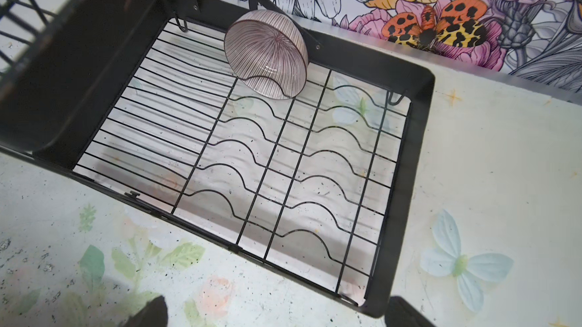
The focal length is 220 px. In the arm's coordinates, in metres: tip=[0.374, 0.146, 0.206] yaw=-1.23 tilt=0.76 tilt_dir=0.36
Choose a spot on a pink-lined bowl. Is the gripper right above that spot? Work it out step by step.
Pink-lined bowl: at (264, 45)
Where the gripper would land: (277, 273)
Error right in the picture ~ -0.015 m
Error up in the picture ~ 0.279 m
Picture right, in the arm's axes = (cos(yaw), sin(yaw)) = (cos(-1.23), sin(-1.23)) = (0.334, -0.942)
Picture up, in the arm's axes = (-sin(yaw), cos(yaw)) = (0.942, 0.334)
Move = error right * picture right + error up * picture up = -0.015 * (0.334, -0.942) + 0.279 * (0.942, 0.334) = (0.258, 0.107) m
New position = tip + move = (0.374, 0.146) + (0.258, 0.107) = (0.632, 0.253) m
Length of the move = sqrt(0.258**2 + 0.107**2) = 0.279 m
Lined up (within 0.02 m)? 0.279 >= 0.02, so no
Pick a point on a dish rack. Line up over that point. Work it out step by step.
Dish rack: at (189, 171)
Where the gripper would land: (277, 273)
Error right in the picture ~ -0.120 m
Error up in the picture ~ 0.124 m
Picture right, in the arm's axes = (cos(yaw), sin(yaw)) = (cos(-1.23), sin(-1.23)) = (0.334, -0.942)
Picture up, in the arm's axes = (-sin(yaw), cos(yaw)) = (0.942, 0.334)
Move = error right * picture right + error up * picture up = -0.120 * (0.334, -0.942) + 0.124 * (0.942, 0.334) = (0.077, 0.154) m
New position = tip + move = (0.374, 0.146) + (0.077, 0.154) = (0.451, 0.300) m
Length of the move = sqrt(0.077**2 + 0.154**2) = 0.172 m
Already lined up (within 0.02 m)? 0.172 >= 0.02, so no
